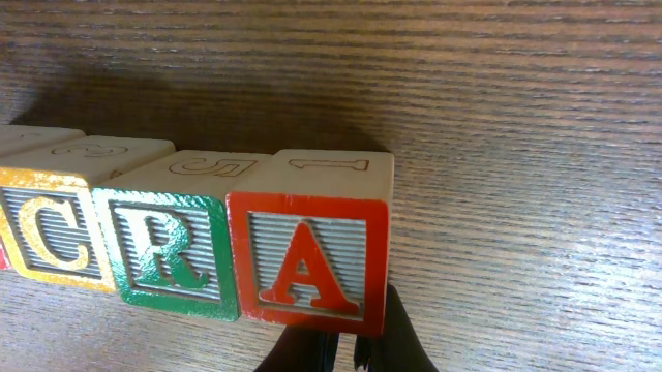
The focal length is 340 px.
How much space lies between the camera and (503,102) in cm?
7.5

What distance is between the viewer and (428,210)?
8.7 centimetres

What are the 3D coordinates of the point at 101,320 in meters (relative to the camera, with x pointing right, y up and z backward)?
(-0.090, -0.054, -0.131)

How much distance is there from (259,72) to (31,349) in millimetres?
167

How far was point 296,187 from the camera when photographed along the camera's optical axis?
0.06 metres

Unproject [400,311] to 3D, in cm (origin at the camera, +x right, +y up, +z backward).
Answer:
(1.6, -2.8, -7.5)

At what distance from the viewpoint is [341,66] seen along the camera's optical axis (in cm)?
7.9

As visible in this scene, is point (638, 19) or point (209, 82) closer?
point (638, 19)

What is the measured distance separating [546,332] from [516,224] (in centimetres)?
3.5

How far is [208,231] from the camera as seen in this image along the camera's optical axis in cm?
6.6

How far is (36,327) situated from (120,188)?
0.414ft

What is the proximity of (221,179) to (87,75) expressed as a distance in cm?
5.9

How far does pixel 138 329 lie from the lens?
129 mm

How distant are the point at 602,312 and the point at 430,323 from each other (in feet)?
0.14

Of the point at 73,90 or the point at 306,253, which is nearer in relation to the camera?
the point at 306,253

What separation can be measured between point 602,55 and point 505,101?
0.02 meters

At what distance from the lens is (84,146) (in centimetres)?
8.8

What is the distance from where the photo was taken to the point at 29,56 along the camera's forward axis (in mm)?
95

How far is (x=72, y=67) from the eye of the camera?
0.308ft

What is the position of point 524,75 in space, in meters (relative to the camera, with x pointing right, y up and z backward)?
(0.043, 0.024, -0.072)
